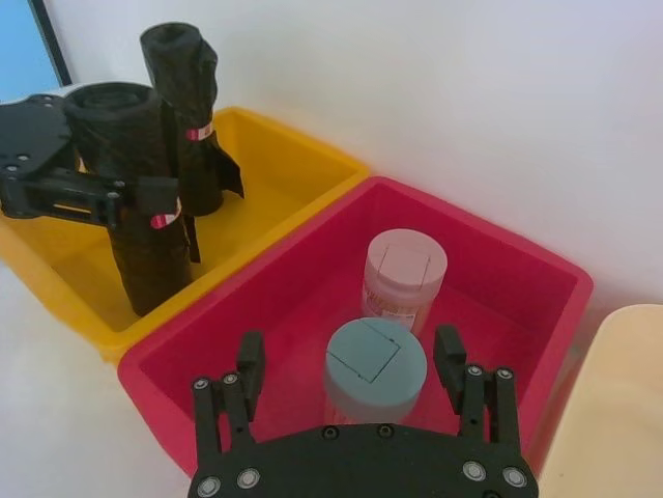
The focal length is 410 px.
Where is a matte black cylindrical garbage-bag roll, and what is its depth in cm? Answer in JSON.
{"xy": [180, 59], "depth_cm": 28.5}
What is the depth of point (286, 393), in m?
0.267
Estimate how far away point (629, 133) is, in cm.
22.7
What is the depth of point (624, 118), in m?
0.225
